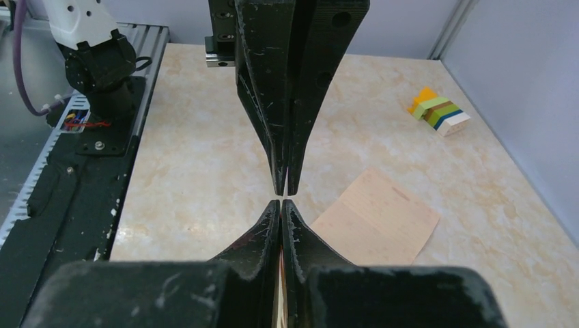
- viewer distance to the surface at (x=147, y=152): 47.6 cm
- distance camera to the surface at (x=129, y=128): 48.8 cm
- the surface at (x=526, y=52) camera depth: 59.3 cm
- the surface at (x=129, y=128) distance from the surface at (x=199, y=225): 21.6 cm
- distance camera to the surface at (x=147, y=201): 42.3 cm
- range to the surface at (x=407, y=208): 47.4 cm
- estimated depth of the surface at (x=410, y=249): 43.0 cm
